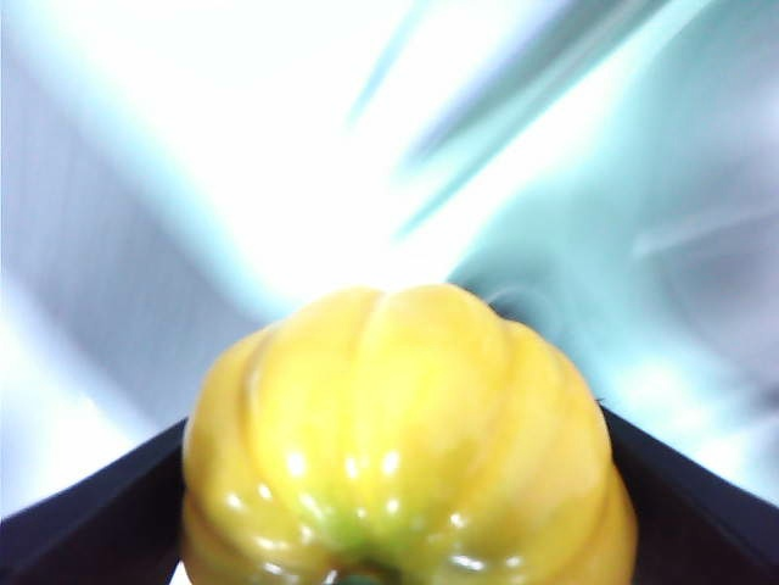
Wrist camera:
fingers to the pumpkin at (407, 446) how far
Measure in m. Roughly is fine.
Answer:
0.04
